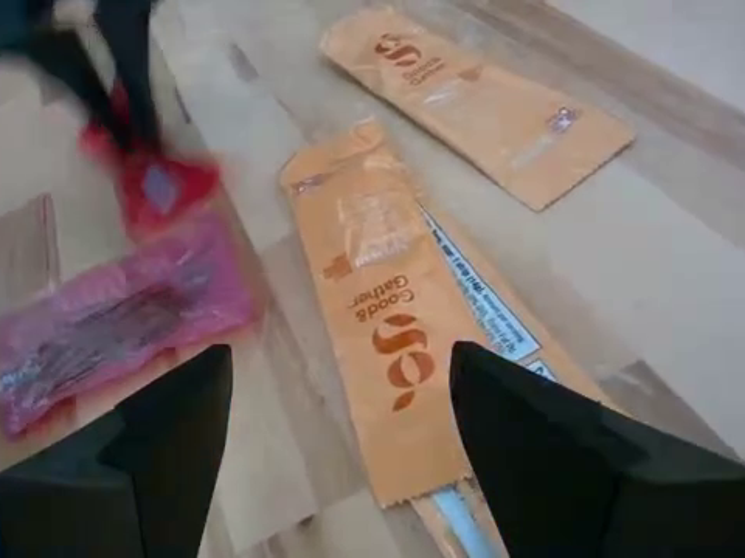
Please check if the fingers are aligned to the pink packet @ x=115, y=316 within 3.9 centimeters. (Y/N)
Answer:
N
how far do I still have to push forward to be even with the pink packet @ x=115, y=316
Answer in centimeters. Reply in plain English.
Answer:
Only counting the approach direction, the pink packet @ x=115, y=316 is forward of the fingertip plane by 9.7 centimeters.
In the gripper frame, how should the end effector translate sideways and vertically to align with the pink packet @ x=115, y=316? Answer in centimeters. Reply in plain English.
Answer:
In the gripper's frame, pointing the fingers straight at the pink packet @ x=115, y=316 calls for a shift of 8.7 centimeters to the left and 3.3 centimeters down.
